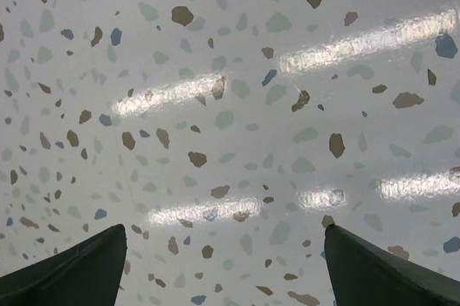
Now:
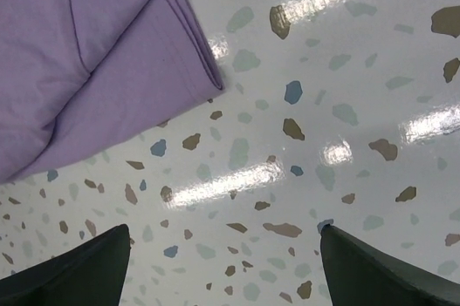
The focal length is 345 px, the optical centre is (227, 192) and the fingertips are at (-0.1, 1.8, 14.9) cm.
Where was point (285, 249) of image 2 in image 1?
out of view
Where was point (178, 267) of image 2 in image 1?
out of view
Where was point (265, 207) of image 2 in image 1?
[293, 279]
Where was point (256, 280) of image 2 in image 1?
out of view
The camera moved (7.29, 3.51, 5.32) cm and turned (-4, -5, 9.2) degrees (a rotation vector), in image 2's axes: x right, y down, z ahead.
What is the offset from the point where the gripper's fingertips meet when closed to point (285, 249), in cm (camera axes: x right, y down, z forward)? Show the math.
Match in image 1: out of view, so can't triangulate
Depth by eye ≈ 28.5 cm
Right of the camera = (x - centre x) × depth / focal length = (285 - 227) × 28.5 / 345 = 4.8 cm
Down from the camera = (y - centre y) × depth / focal length = (249 - 192) × 28.5 / 345 = 4.7 cm
Offset = (right, down, depth) - fingertips = (4.8, 4.7, 28.5) - (-0.1, 1.8, 14.9) = (4.9, 2.9, 13.6) cm
Is that point where the fingertips would close? no
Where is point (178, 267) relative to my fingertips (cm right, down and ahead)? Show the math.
Match in image 1: out of view, so can't triangulate
Depth by eye ≈ 33.6 cm
Right of the camera = (x - centre x) × depth / focal length = (178 - 227) × 33.6 / 345 = -4.8 cm
Down from the camera = (y - centre y) × depth / focal length = (267 - 192) × 33.6 / 345 = 7.3 cm
Offset = (right, down, depth) - fingertips = (-4.8, 7.3, 33.6) - (-0.1, 1.8, 14.9) = (-4.7, 5.5, 18.7) cm
Is that point where the fingertips would close? no
